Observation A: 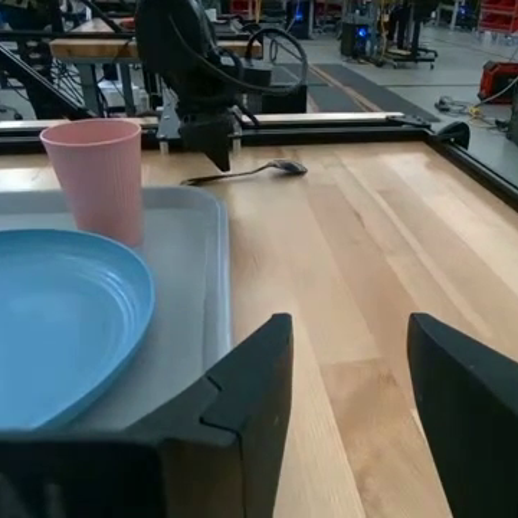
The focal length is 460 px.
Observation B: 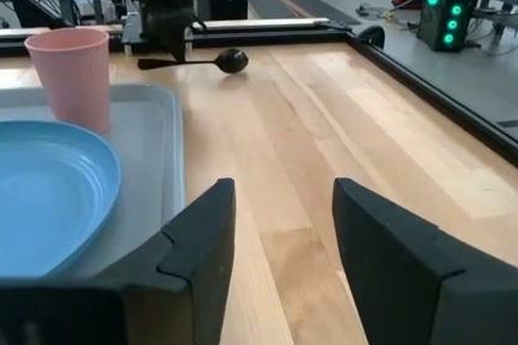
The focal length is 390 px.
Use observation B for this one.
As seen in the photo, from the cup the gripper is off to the right.
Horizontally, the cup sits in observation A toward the left.
